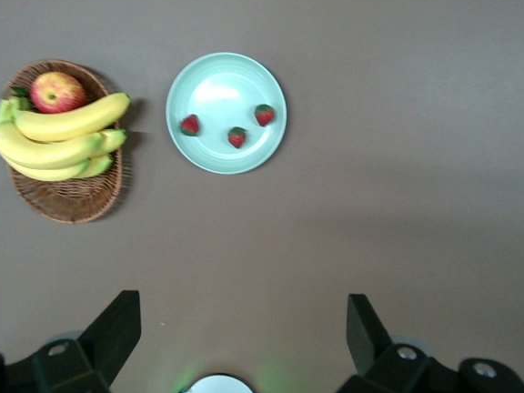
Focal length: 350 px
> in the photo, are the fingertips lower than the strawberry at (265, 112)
yes
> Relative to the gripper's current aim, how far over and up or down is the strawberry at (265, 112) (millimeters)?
right: 7, up: 136
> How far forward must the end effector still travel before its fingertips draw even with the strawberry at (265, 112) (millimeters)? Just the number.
422
